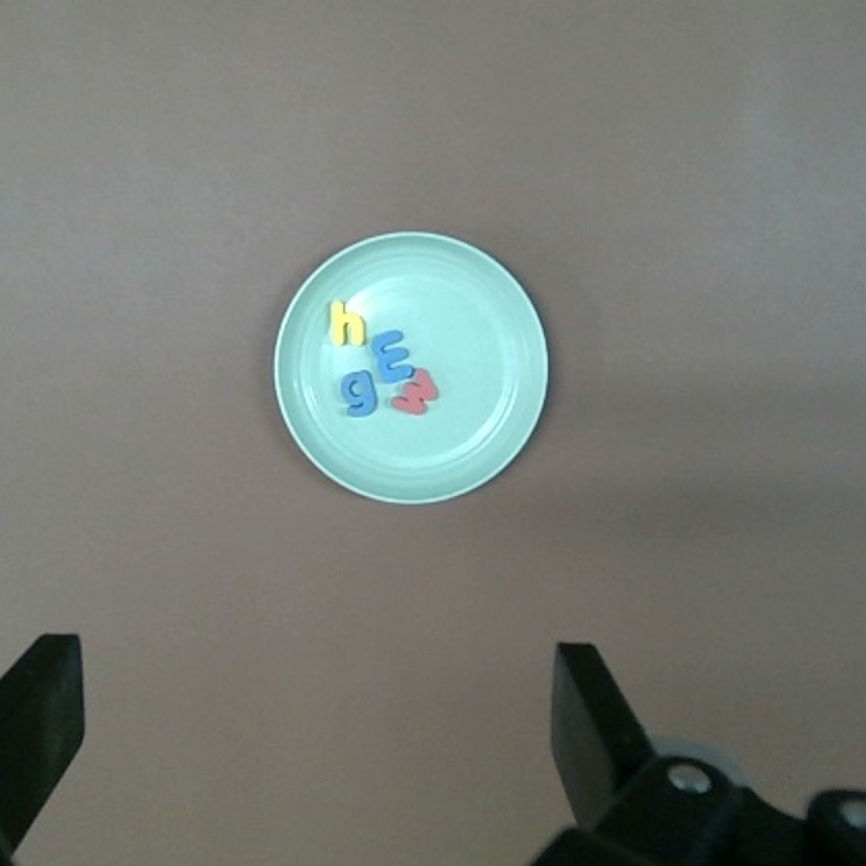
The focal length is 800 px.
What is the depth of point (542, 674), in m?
0.629
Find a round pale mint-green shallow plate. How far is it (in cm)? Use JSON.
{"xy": [472, 327], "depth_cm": 59.9}
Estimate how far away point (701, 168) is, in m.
0.590
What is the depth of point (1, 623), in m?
0.644
